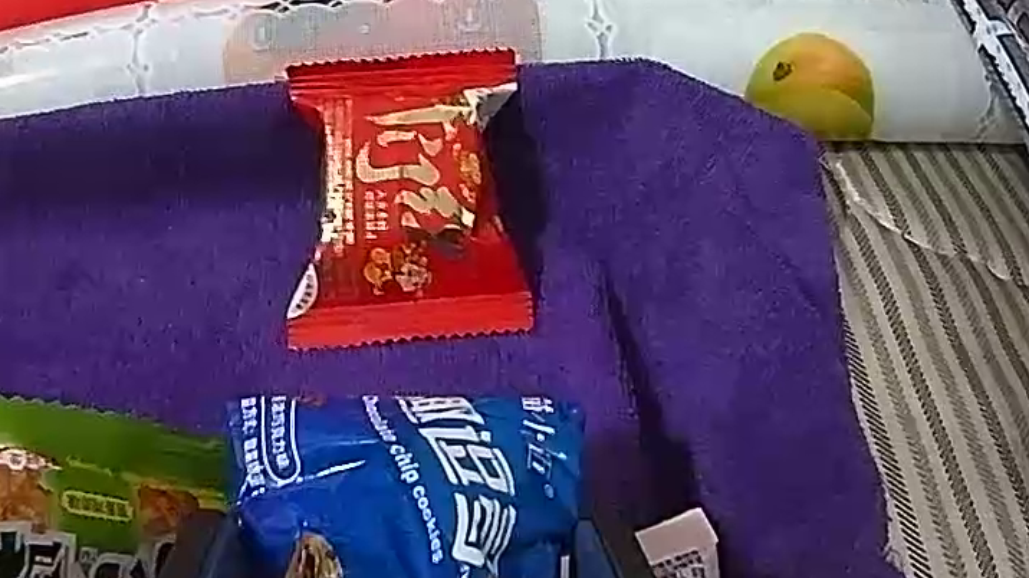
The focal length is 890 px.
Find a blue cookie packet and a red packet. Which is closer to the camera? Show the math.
Blue cookie packet: pixel (418, 505), depth ≈ 11.2 cm
Red packet: pixel (411, 217), depth ≈ 19.6 cm
Depths: 11.2 < 19.6
Answer: blue cookie packet
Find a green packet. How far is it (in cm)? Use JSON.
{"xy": [30, 534], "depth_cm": 11.8}
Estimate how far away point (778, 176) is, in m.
0.195
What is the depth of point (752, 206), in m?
0.188
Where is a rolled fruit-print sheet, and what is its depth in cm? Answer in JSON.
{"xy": [706, 16], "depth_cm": 21.9}
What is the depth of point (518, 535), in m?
0.112
